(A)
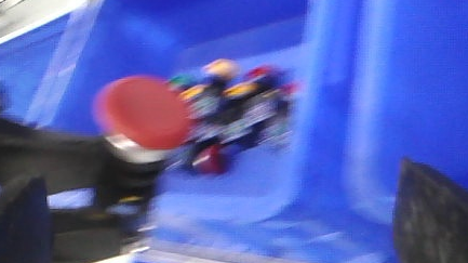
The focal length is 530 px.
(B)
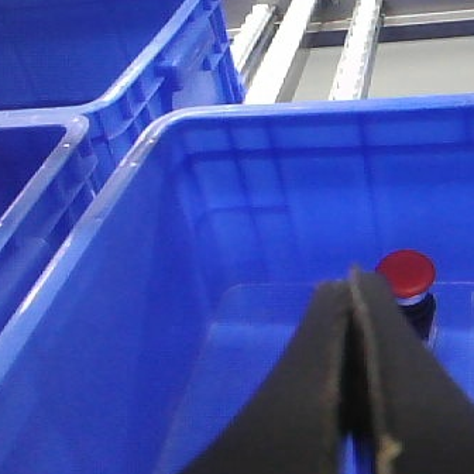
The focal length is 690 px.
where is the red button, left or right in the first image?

left

